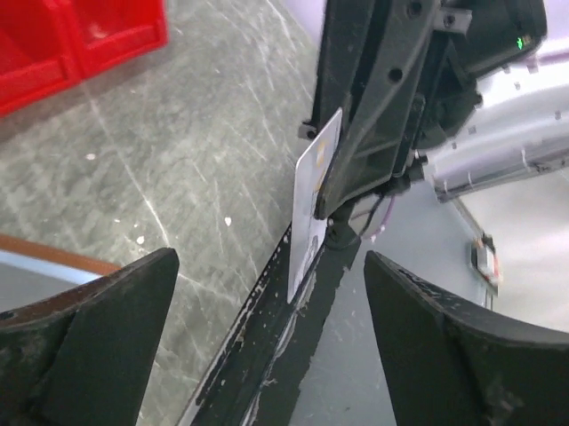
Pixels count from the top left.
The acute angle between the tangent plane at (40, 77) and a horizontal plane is 55°.
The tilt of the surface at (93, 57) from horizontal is 59°.
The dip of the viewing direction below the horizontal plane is 46°.
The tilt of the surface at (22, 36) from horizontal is 86°.
